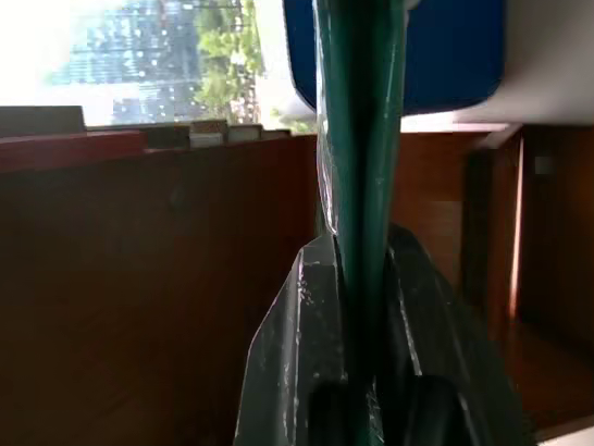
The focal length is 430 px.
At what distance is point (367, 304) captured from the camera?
0.07m

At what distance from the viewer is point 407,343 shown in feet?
0.20

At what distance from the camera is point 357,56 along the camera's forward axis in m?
0.06

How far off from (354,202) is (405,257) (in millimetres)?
14

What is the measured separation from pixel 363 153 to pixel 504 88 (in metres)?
0.40

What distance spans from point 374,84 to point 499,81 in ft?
1.30

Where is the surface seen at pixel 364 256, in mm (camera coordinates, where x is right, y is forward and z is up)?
(11, 71, -5)

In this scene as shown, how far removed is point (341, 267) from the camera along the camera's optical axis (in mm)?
73

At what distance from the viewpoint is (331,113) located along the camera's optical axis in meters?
0.07

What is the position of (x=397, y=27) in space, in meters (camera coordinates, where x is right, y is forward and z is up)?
(0.015, 0.064, 0.030)

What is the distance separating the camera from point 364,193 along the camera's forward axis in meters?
0.07

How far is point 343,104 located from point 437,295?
0.03m

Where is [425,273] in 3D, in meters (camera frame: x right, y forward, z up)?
(0.021, 0.070, -0.008)

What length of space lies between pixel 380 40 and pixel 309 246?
3.6 centimetres

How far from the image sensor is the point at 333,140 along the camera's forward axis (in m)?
0.07

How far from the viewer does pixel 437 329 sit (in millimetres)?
62

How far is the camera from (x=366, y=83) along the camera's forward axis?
0.212 ft
